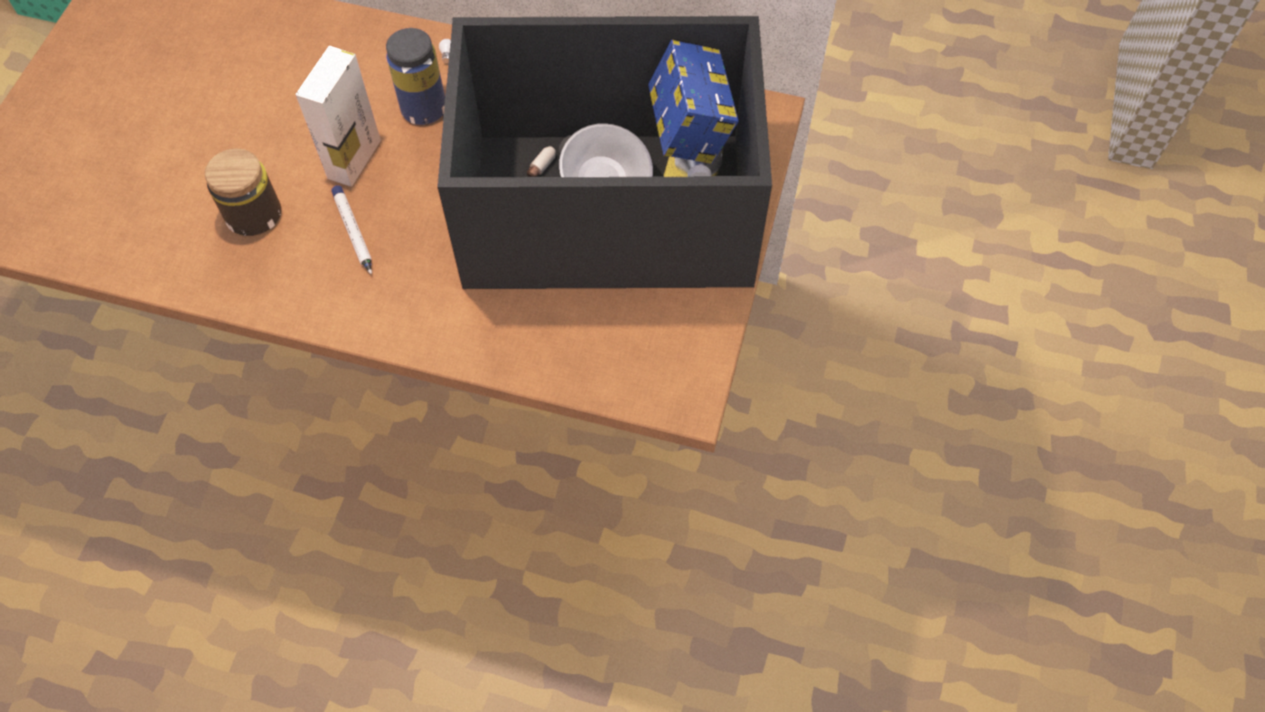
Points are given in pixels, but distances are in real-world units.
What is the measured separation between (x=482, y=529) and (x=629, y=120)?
2.737 ft

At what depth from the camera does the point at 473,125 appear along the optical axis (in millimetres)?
1525

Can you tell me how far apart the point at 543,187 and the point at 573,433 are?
906 mm

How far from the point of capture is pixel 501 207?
1351 millimetres

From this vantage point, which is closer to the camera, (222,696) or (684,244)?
(684,244)

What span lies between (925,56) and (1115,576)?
121.4 centimetres

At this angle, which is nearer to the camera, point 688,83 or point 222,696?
point 688,83

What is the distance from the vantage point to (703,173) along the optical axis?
1.464 metres

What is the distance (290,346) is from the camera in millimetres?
1497

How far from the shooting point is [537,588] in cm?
201.8

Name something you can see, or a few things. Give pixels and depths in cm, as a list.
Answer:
- plug (541, 162): 158.2 cm
- jar (416, 76): 154.6 cm

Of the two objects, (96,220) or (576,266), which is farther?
(96,220)

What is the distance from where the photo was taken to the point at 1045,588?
2019 millimetres

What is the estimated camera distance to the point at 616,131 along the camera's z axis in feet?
5.115

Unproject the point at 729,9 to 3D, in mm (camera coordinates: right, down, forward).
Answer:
(143, -511, 1713)

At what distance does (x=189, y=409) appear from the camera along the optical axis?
85.92 inches

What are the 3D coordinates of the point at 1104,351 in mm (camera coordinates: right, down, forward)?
(911, -8, 2242)

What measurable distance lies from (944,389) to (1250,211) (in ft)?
2.622
